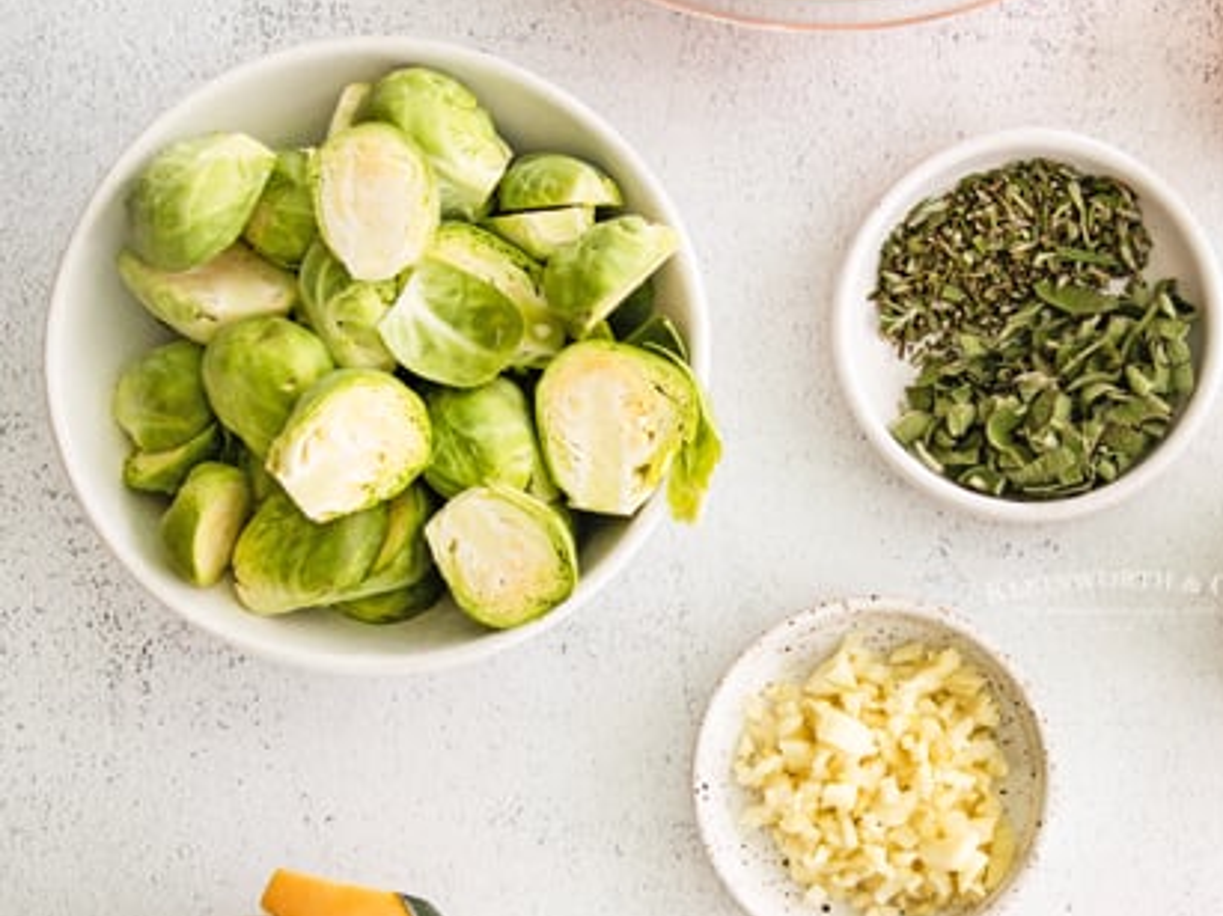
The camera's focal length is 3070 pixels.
Operator: Grasp planning: width of the minced garlic in millimeters?
Robot: 66 mm
Operator: The white ceramic bowl located at (x=123, y=334) width in millimeters?
Robot: 146 mm
Operator: What's the spatial distance between the small ceramic dish located at (x=897, y=373) and the minced garlic located at (x=882, y=780) in millimeters?
Robot: 101 mm
Operator: Can the hand, opened 200 mm, get around the small ceramic dish located at (x=897, y=373)? Yes or no?
Robot: yes
